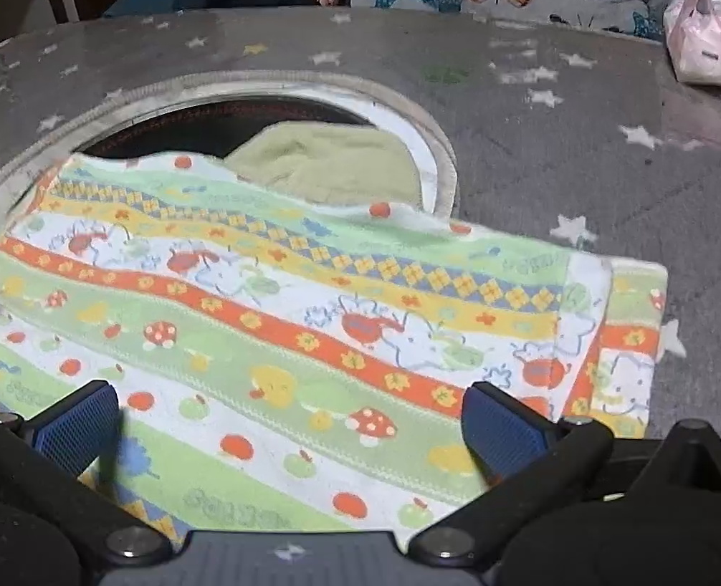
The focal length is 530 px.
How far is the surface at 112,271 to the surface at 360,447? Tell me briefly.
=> Looks like 131mm.
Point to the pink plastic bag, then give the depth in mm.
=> 709,38, 321mm
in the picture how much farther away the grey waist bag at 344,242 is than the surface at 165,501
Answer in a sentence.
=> I can't spot any grey waist bag.
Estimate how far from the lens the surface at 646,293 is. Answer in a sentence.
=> The depth is 178mm.
